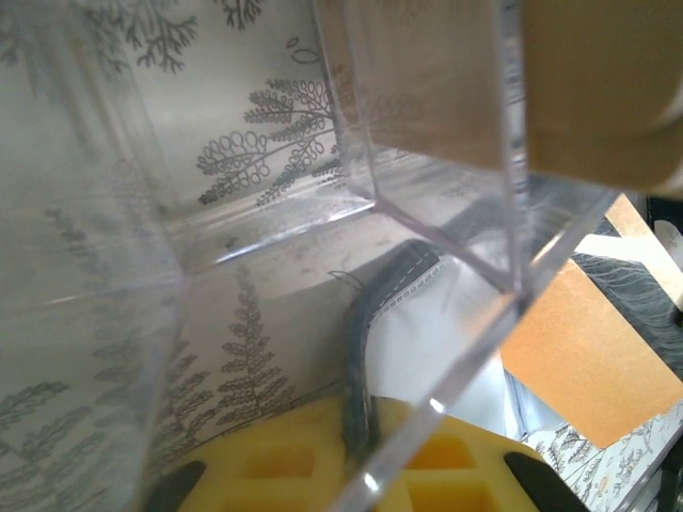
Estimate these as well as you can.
Prompt: Is the point at (576,401) nearer than 200 millimetres to the camera or not?
Response: yes

Prompt: The point at (573,298) vs the point at (329,490): is the first one farther from the camera?
Response: yes

Prompt: Quick one: depth of the point at (377,494)?
Response: 54 millimetres

Prompt: Please tell me the depth of the point at (211,336) as seen from the camera.
Response: 77 millimetres

Prompt: Tell me how far it is between the point at (576,401) and the point at (329,490).
Response: 108 millimetres

Prompt: Quick one: depth of the point at (216,287)?
Response: 76 millimetres

Prompt: Depth estimate for the point at (53,273), please.
Response: 61 millimetres

